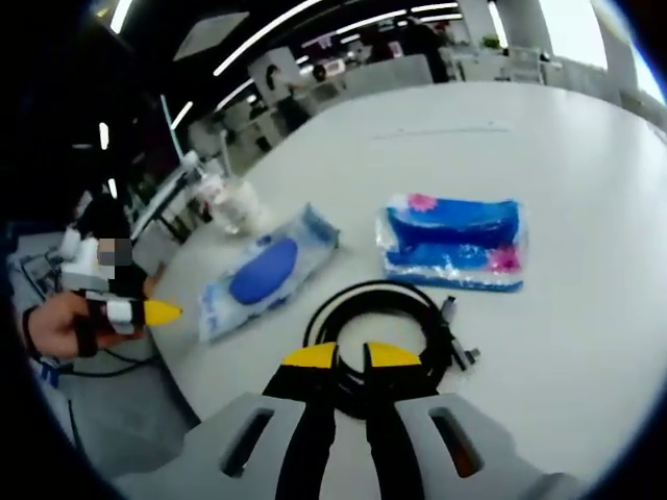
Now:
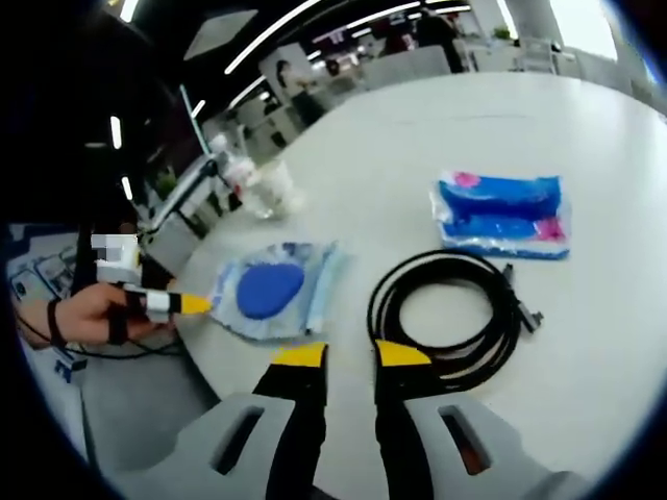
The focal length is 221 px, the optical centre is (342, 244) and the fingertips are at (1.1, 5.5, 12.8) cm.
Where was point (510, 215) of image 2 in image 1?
[461, 242]
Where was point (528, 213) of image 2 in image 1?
[481, 241]
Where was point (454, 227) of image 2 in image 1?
[400, 255]
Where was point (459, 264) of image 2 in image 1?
[395, 295]
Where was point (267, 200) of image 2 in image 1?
[233, 218]
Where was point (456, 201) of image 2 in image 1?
[404, 228]
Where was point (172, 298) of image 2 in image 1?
[134, 307]
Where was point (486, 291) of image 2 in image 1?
[420, 324]
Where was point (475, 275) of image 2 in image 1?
[411, 308]
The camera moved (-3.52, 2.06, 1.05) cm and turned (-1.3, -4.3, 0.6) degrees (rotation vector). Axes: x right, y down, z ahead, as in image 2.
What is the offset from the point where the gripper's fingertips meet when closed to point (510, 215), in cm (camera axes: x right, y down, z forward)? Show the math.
In image 1: (461, 242)
Lens distortion: too large to triangulate
Depth by eye ≈ 15.8 cm
Right of the camera ≈ 15.3 cm
Down from the camera ≈ -2.7 cm
From the fingertips = (right, down, depth) − fingertips = (15.3, -2.7, 15.8) − (1.1, 5.5, 12.8) = (14.2, -8.2, 3.0) cm
Would closing now pinch that exact spot? no
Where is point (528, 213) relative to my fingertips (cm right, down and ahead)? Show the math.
In image 1: (481, 241)
Lens distortion: too large to triangulate
Depth by eye ≈ 14.6 cm
Right of the camera ≈ 16.9 cm
Down from the camera ≈ -2.9 cm
From the fingertips = (right, down, depth) − fingertips = (16.9, -2.9, 14.6) − (1.1, 5.5, 12.8) = (15.8, -8.4, 1.8) cm
Would closing now pinch that exact spot? no
